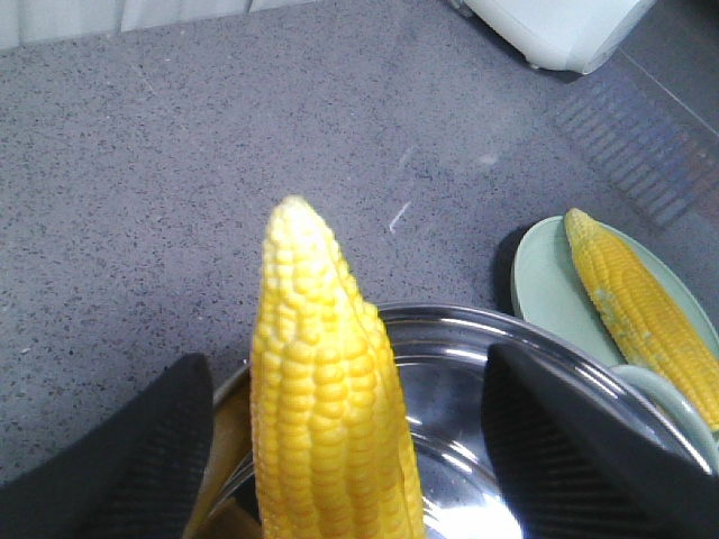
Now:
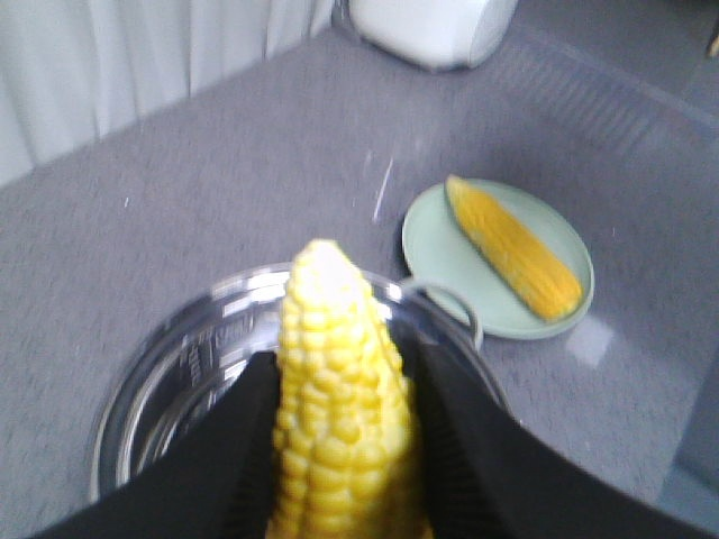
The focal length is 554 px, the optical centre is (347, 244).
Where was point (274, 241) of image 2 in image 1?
[340, 238]
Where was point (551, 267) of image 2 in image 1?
[706, 365]
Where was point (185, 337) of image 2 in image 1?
hidden
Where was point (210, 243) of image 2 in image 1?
[254, 218]
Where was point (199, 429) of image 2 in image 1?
on the gripper
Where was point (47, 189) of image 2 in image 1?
[30, 78]
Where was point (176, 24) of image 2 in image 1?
out of view
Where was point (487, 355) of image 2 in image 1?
hidden
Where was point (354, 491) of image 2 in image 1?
moved
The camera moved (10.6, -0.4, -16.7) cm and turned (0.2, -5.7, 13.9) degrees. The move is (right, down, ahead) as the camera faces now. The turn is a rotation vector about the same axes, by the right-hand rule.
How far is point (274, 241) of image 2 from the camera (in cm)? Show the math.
Match in image 1: (340, 238)
Lens distortion: small
Without the rotation = (340, 238) rotated by (-0.2, 5.7, -13.9) degrees = (394, 235)
Parallax in x = 394 - 274 = 120 px
Pixels from centre = 394 - 347 = 47 px
Depth = (focal length * move right - pixels from centre * move ahead) / parallax = (554 * 10.6 - 47 * (-16.7)) / 120 = (5872.4 - (-784.9)) / 120 = 6657.3 / 120 = 55.5 cm
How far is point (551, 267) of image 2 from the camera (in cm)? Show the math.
Match in image 1: (706, 365)
Lens distortion: small
Without the rotation = (706, 365) rotated by (-0.2, 5.7, -13.9) degrees = (811, 273)
Parallax in x = 811 - 551 = 260 px
Pixels from centre = 811 - 347 = 464 px
Depth = (focal length * move right - pixels from centre * move ahead) / parallax = (554 * 10.6 - 464 * (-16.7)) / 260 = (5872.4 - (-7748.8)) / 260 = 13621.2 / 260 = 52.4 cm
